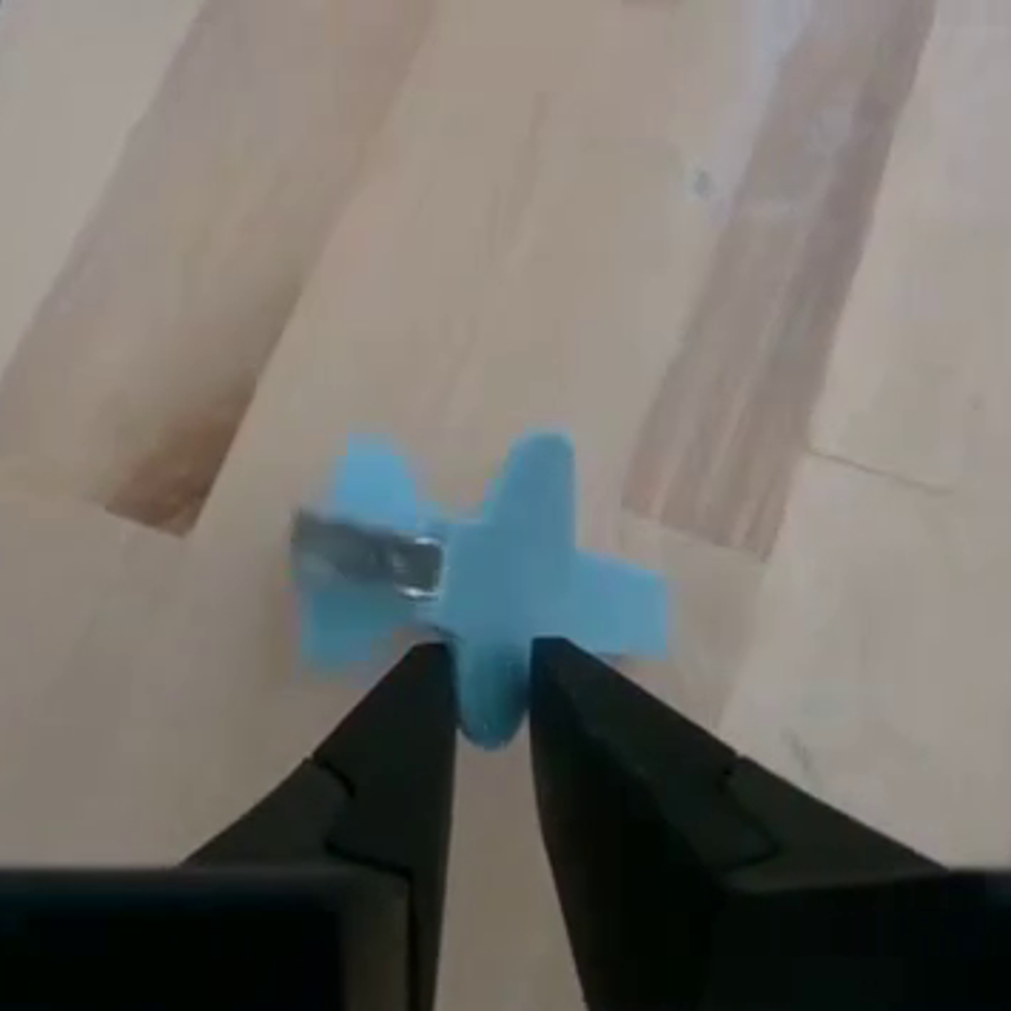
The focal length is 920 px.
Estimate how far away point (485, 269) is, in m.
0.17
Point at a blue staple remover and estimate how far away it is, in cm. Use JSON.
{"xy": [477, 571], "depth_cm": 13.4}
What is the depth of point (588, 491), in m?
0.16
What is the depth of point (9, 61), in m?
0.20
